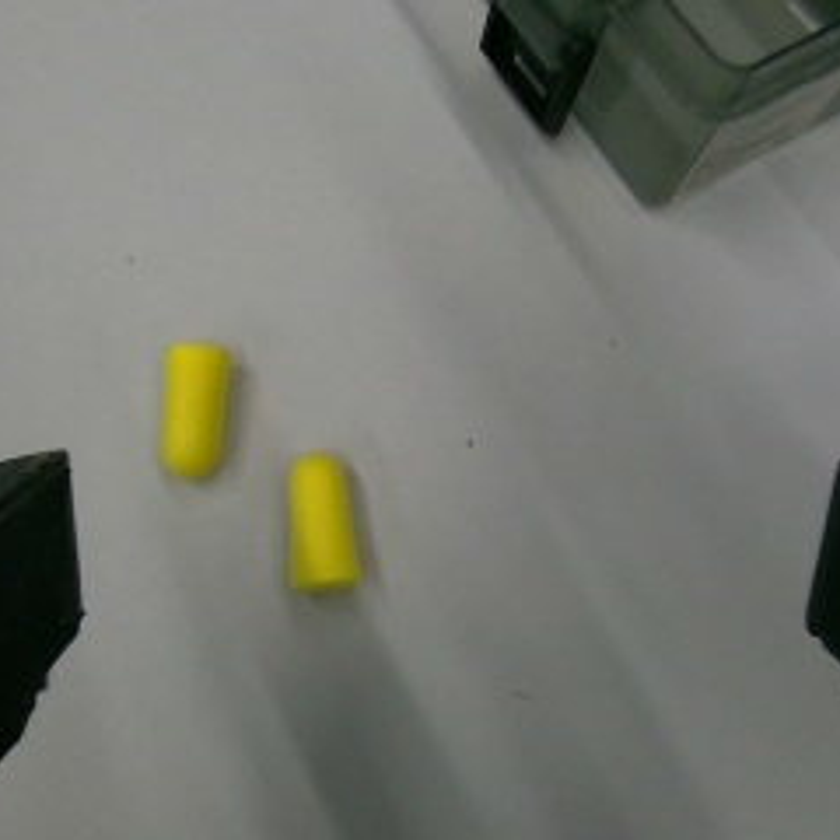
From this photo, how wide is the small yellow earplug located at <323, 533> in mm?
11 millimeters
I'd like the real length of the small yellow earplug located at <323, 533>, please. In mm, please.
24 millimeters
